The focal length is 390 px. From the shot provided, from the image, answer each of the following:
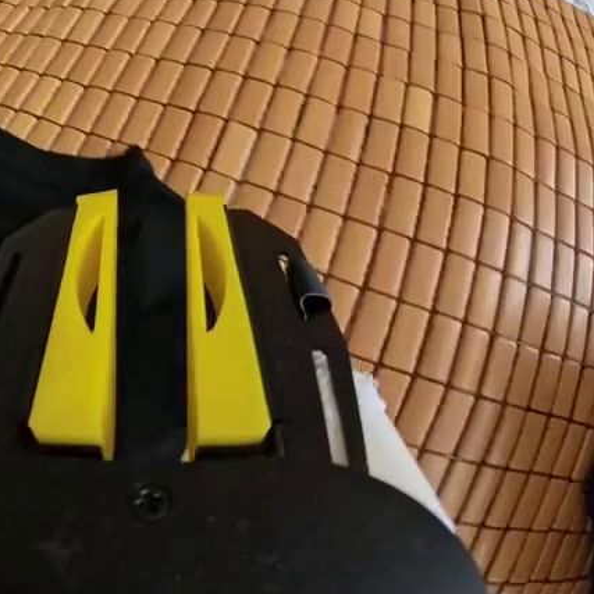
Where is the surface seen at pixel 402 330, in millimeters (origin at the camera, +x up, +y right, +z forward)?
(-27, 80, 307)

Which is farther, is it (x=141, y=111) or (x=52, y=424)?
(x=141, y=111)

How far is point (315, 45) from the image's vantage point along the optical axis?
1.097 ft

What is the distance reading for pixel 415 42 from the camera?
0.356 m

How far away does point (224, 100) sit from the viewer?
31.0 centimetres

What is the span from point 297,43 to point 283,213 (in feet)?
0.576

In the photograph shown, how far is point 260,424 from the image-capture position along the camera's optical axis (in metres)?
0.069

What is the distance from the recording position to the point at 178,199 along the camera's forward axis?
0.926 ft

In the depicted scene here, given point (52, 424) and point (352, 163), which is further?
point (352, 163)

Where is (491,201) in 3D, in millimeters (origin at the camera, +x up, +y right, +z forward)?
(71, 176, 334)

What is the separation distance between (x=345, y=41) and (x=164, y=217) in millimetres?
252

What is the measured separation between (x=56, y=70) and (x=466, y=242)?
16.44 inches

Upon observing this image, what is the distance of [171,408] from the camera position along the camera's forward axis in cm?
26.0

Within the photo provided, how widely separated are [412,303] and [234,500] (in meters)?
0.275

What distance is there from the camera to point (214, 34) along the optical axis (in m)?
0.321

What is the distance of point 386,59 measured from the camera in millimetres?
345

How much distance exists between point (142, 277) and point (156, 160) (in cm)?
10.4

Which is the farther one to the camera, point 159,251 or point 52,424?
point 159,251

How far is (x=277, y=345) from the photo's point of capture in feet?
0.263

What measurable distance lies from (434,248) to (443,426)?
13.5 cm

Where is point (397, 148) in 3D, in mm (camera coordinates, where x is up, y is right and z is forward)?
(121, 93, 331)
